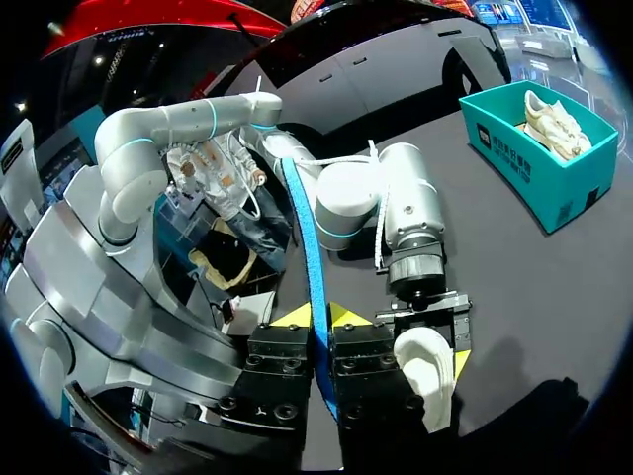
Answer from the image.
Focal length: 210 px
The distance from the surface at column 230, row 233 to the surface at column 337, row 129 is 66.3 inches.
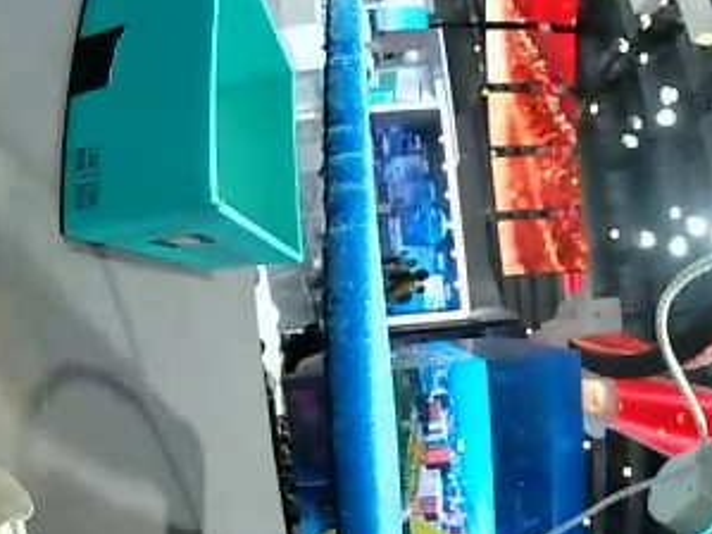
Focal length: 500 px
The distance from the surface at column 496, row 308 to the surface at column 684, row 206 is 117.6 inches.
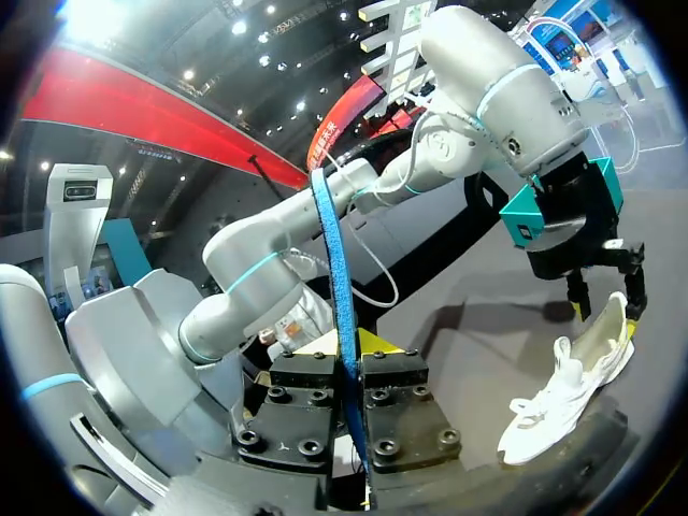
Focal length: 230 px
The distance from the surface at column 517, row 134 to the surface at column 228, row 138 is 250.4 inches.
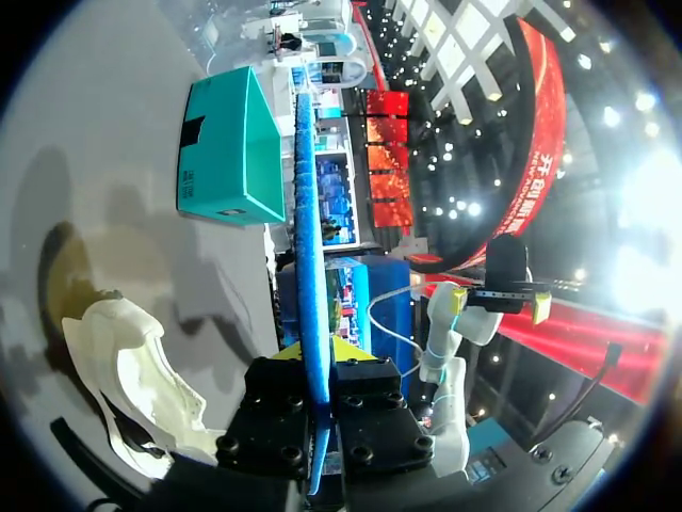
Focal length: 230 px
The distance from the surface at column 383, row 73 to the surface at column 441, row 220 is 218.0 inches.
